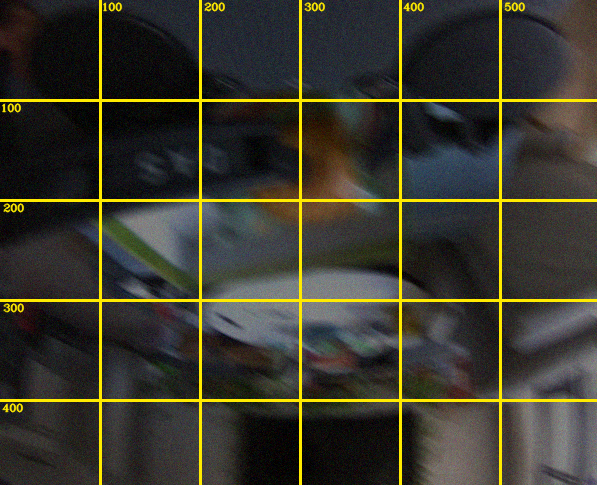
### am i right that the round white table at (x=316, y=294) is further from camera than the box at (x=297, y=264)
yes

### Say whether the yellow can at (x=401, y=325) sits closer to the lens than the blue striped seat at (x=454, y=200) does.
no

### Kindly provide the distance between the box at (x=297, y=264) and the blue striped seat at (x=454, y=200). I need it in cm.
19.3

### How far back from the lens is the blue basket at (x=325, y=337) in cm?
89.2

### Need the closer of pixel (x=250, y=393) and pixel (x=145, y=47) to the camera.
pixel (x=145, y=47)

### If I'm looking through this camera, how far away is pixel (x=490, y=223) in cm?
39.3

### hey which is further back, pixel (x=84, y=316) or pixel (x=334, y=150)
pixel (x=84, y=316)

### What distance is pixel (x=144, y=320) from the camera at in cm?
233.8

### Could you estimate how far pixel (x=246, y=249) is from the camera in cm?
32.1

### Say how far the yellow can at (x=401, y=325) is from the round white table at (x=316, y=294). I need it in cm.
27.0

